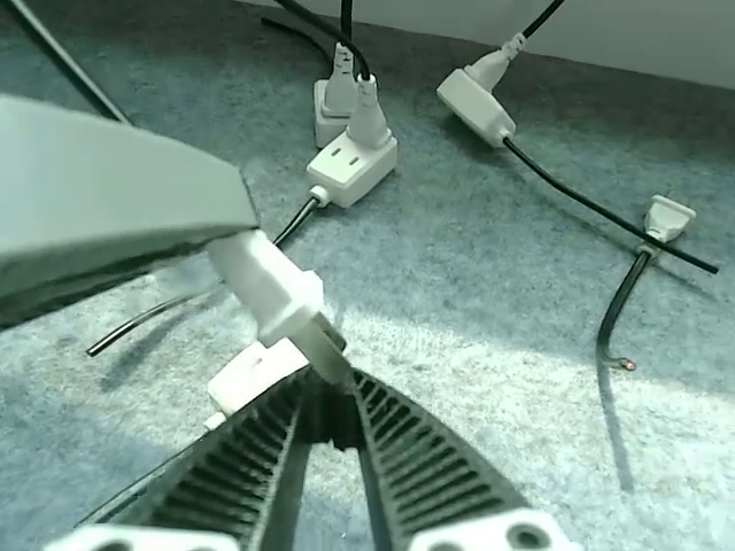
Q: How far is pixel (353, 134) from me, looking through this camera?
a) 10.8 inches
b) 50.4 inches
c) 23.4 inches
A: a)
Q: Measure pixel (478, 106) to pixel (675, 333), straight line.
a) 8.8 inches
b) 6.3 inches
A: b)
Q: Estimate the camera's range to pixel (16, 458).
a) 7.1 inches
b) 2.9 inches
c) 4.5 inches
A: a)
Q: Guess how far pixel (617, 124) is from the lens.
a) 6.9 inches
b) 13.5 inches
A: b)
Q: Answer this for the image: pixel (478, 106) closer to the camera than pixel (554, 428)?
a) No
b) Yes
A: a)
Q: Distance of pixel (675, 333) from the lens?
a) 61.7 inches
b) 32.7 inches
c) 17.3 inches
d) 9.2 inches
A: d)
